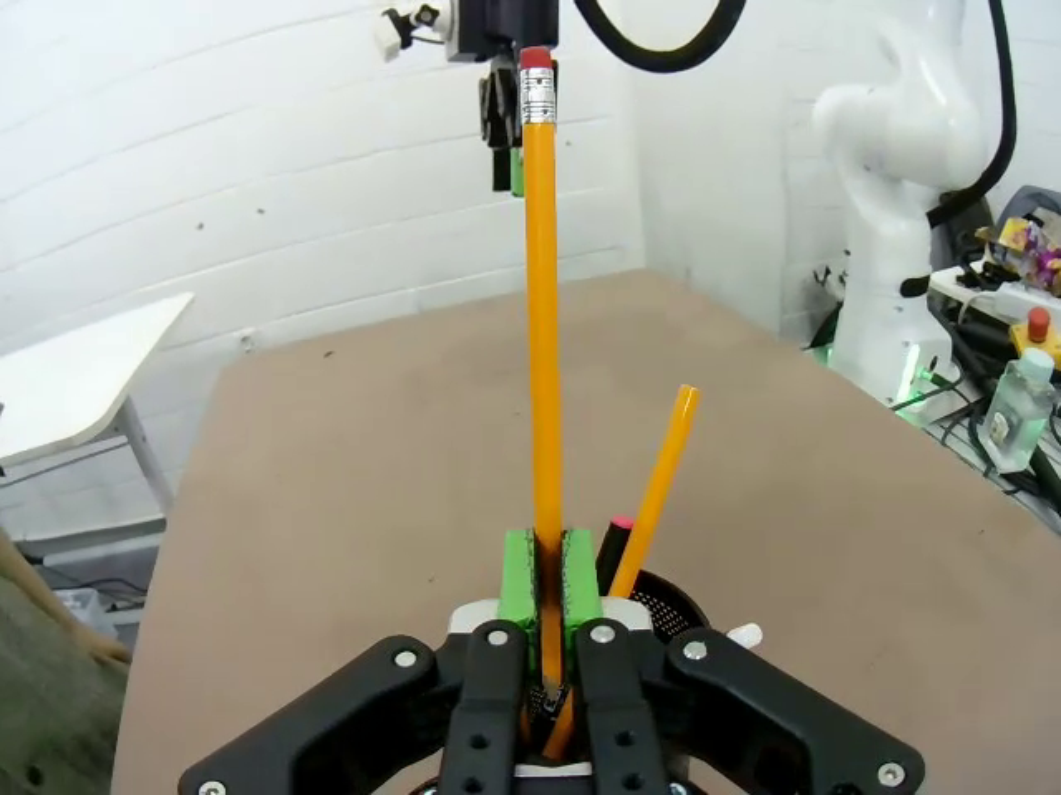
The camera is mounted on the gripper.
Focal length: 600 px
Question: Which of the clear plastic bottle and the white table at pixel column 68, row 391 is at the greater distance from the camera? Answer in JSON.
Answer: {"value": "white table"}

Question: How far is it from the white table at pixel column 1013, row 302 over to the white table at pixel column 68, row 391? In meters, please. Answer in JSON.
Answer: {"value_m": 1.461}

